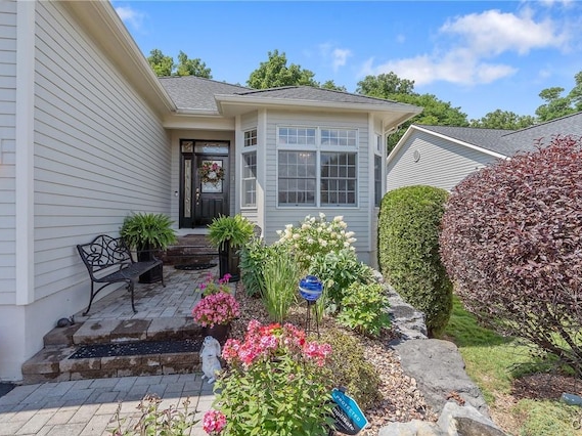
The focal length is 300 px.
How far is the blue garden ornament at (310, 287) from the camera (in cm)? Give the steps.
Endpoints: (310, 275), (310, 302)
Actual size ≈ 25.5 cm
Size in pixels = 302 − 275 = 27 px
Distance = focal length × actual size ÷ size in pixels = 300 × 25.5 ÷ 27 = 283.3 cm
